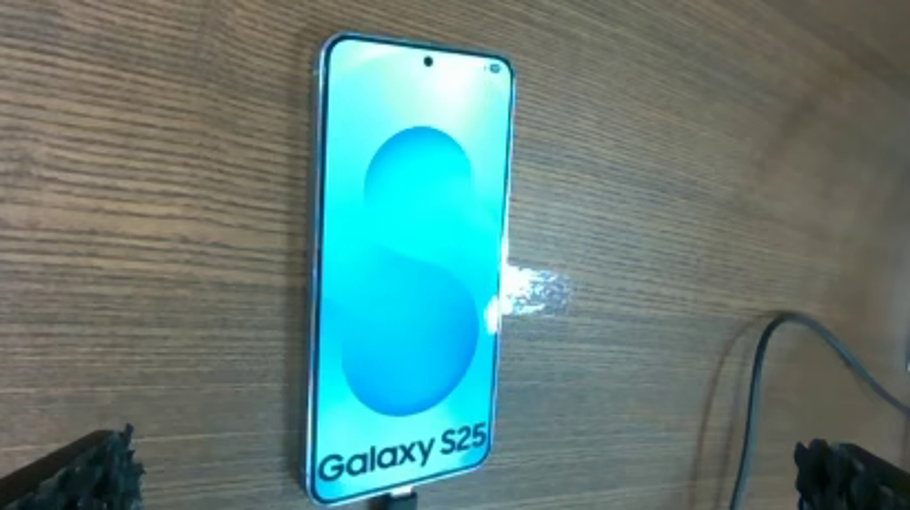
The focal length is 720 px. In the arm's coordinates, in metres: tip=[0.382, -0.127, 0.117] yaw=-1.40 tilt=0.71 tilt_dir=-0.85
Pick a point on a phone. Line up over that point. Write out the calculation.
Phone: at (411, 96)
Where the gripper would land: (203, 294)
Offset right in the image ≈ 0.061 m
Offset up in the image ≈ 0.056 m
Image right, in the arm's axes = (cos(yaw), sin(yaw)) = (cos(-1.40), sin(-1.40)) = (0.170, -0.985)
Image up, in the arm's axes = (-sin(yaw), cos(yaw)) = (0.985, 0.170)
Move = offset right × image right + offset up × image up = 0.061 × (0.170, -0.985) + 0.056 × (0.985, 0.170) = (0.066, -0.051) m
New position = tip + move = (0.382, -0.127) + (0.066, -0.051) = (0.448, -0.178) m
Length of the move = √(0.066² + (-0.051)²) = 0.083 m
Lined up before the move (within 0.02 m)? 0.083 ≥ 0.02, so no
